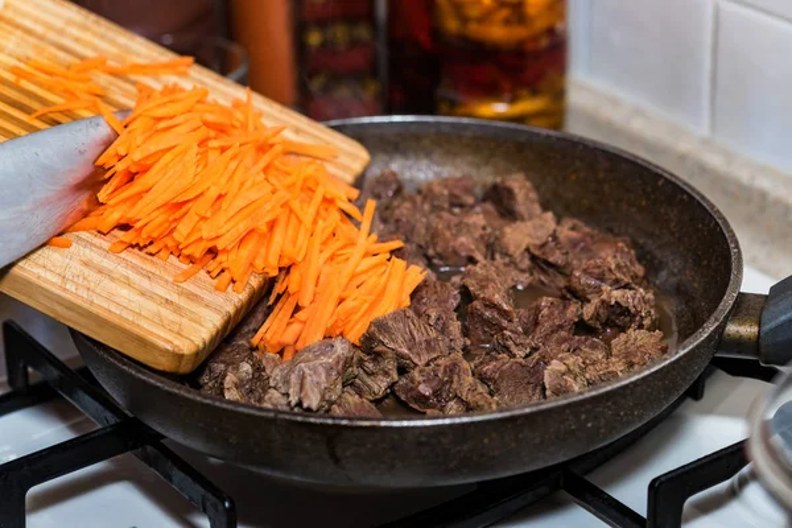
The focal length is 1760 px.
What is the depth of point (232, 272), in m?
0.75
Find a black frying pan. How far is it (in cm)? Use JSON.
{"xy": [495, 434], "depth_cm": 66.5}
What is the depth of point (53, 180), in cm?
73.4
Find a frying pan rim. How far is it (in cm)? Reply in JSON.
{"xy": [477, 416], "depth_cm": 65.8}
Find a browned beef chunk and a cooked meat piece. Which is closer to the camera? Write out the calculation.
Browned beef chunk: at (588, 250), depth ≈ 84.7 cm
Cooked meat piece: at (444, 387), depth ≈ 73.4 cm
Comparison: 73.4 < 84.7
Closer: cooked meat piece
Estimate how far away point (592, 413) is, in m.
0.68
